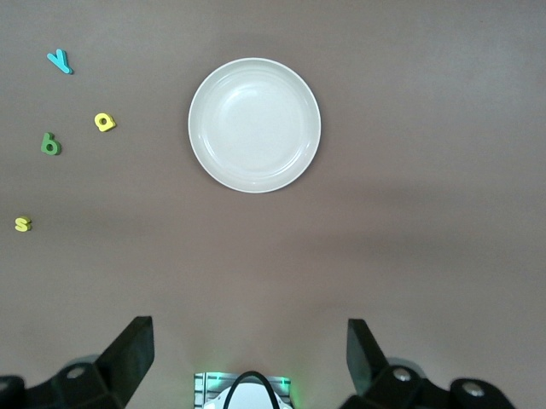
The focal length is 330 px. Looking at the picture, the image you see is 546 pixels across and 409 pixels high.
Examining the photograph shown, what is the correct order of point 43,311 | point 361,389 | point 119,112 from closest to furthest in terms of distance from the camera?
point 361,389, point 119,112, point 43,311

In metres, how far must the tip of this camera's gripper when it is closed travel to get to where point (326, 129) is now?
0.41

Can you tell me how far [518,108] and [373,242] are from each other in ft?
1.01

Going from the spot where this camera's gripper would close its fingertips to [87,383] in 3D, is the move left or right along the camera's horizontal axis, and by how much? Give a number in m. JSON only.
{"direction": "left", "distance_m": 0.047}

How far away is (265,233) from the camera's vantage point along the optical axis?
22.49 inches

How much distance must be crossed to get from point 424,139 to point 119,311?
620 mm

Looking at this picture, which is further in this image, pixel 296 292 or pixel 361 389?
pixel 296 292

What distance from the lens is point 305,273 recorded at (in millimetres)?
595

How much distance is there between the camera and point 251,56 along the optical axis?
48.6 centimetres

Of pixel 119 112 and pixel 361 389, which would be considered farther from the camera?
pixel 119 112

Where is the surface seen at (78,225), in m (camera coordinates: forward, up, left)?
(0.564, -0.034, 0.338)

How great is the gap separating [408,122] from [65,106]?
0.53 meters

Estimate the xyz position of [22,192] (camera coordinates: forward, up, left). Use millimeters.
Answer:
(545, 23, 421)

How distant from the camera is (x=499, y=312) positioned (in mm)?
624

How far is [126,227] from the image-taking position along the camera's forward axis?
1.857 feet

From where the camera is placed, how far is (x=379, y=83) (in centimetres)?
49.9

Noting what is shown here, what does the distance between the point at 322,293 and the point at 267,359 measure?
0.18 m

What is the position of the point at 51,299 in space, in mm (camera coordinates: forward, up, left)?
(608, -175, 416)

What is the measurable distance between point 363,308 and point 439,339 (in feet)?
0.57

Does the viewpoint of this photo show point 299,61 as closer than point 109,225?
Yes

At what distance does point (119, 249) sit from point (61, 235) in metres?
0.10

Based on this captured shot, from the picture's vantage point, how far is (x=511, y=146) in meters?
0.53

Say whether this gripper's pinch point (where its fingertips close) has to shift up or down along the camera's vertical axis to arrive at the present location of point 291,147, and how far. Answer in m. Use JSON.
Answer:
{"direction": "up", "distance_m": 0.151}

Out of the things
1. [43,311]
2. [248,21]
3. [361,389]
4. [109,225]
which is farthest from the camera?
[43,311]

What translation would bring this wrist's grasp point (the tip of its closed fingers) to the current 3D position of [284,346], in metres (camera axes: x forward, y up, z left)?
(0.482, -0.216, -0.029)

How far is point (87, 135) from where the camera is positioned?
1.698 feet

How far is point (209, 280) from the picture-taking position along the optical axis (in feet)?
1.97
